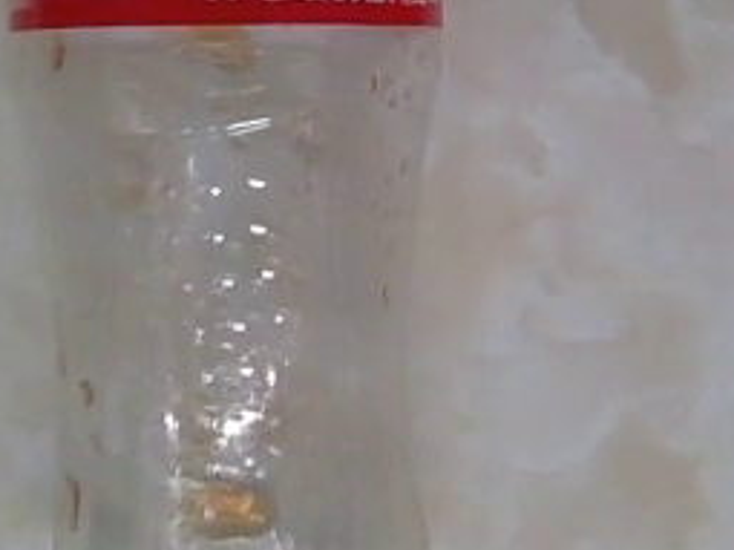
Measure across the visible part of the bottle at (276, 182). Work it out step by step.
Real span ≈ 6.5 cm
Edge pixels: (41, 185), (418, 181)
Span in the image = sqrt((418 - 41)^2 + (185 - 181)^2) = 377 px
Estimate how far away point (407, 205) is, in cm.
20.6
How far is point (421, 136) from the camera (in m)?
0.203
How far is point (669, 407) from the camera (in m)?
0.219
